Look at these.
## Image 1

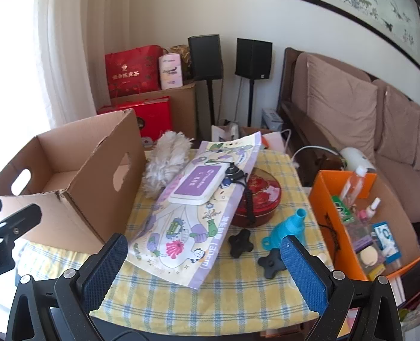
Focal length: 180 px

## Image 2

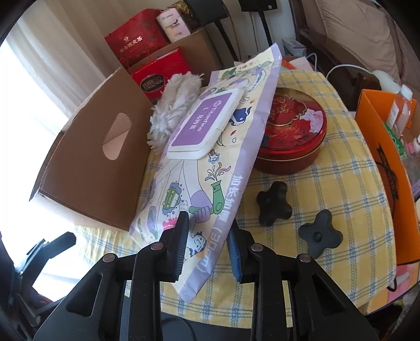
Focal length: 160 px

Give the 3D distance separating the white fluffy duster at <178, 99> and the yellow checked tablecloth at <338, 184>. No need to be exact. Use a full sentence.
The distance of the white fluffy duster at <178, 99> from the yellow checked tablecloth at <338, 184> is about 25 centimeters.
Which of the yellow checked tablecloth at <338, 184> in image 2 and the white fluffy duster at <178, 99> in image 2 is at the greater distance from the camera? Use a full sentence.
Of the yellow checked tablecloth at <338, 184> in image 2 and the white fluffy duster at <178, 99> in image 2, the more distant from the viewpoint is the white fluffy duster.
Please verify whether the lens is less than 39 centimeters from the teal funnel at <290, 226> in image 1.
yes
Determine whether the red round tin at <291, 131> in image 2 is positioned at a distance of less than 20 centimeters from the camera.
yes
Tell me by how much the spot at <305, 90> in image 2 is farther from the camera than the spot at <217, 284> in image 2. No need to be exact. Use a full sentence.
Compared with the spot at <217, 284> in image 2, the spot at <305, 90> in image 2 is farther from the lens by 8 centimeters.
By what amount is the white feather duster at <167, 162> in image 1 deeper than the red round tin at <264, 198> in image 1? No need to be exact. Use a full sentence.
Taking the red round tin at <264, 198> in image 1 as the reference, the white feather duster at <167, 162> in image 1 is farther away by 7 centimeters.
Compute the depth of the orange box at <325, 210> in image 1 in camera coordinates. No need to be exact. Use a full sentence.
The camera depth at the orange box at <325, 210> in image 1 is 34 centimeters.
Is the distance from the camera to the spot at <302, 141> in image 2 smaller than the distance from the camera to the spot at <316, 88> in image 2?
yes
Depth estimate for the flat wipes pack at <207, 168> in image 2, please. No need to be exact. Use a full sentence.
Looking through the camera, the flat wipes pack at <207, 168> in image 2 is about 13 centimeters away.
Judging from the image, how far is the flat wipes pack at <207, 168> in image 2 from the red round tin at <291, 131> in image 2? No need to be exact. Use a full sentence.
As the crow flies, the flat wipes pack at <207, 168> in image 2 to the red round tin at <291, 131> in image 2 is 9 centimeters.
